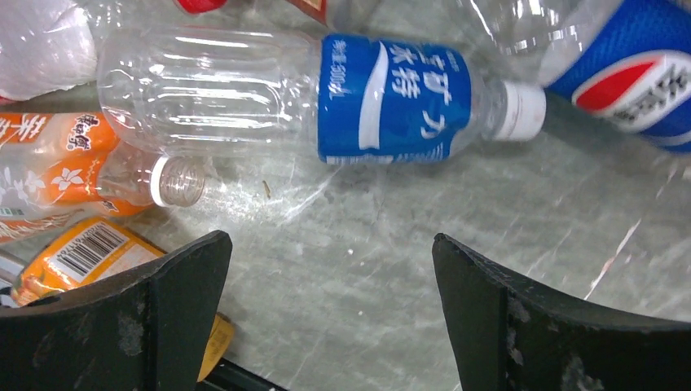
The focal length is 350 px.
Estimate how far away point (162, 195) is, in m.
0.187
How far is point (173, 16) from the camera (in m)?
0.213
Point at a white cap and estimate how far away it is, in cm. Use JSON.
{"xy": [526, 102], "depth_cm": 17.6}
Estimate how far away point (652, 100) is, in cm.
15.1
